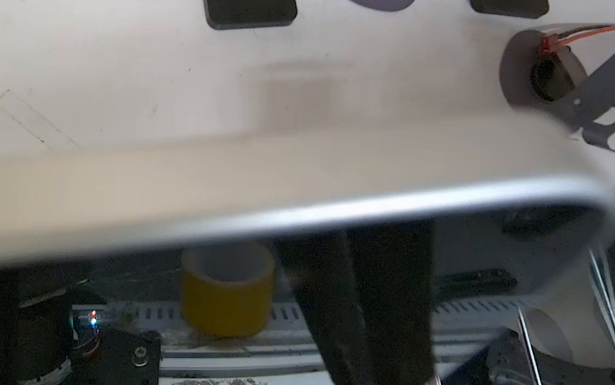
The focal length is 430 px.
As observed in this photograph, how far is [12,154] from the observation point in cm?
23.2

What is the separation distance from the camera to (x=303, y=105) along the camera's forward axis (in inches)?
12.49

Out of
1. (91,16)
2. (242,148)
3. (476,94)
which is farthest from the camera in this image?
(476,94)

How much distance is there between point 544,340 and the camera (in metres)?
0.36

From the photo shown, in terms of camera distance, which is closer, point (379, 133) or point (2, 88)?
point (379, 133)

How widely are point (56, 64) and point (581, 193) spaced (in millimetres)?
281

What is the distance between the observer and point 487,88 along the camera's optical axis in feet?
1.26

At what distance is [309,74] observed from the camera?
0.32m

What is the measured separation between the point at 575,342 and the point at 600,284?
0.04 m

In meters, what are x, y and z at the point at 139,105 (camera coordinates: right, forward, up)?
(-0.113, 0.268, 0.054)

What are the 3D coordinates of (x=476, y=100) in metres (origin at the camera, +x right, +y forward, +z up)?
(0.127, 0.378, 0.072)

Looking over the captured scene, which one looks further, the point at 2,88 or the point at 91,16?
the point at 91,16

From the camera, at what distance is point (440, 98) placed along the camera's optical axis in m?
0.37

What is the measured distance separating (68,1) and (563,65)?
15.04 inches

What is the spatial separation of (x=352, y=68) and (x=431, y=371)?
287 millimetres

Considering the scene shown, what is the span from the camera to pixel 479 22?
0.39 meters

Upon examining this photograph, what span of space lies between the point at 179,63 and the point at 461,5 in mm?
249

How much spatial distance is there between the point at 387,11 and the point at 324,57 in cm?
7.1

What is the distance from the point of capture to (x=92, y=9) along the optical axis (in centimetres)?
26.0

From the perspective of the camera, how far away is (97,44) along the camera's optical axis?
0.26 meters

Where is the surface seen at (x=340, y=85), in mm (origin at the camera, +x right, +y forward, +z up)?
(22, 331, 77)

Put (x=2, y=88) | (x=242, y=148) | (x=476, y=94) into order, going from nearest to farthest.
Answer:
(x=242, y=148) → (x=2, y=88) → (x=476, y=94)
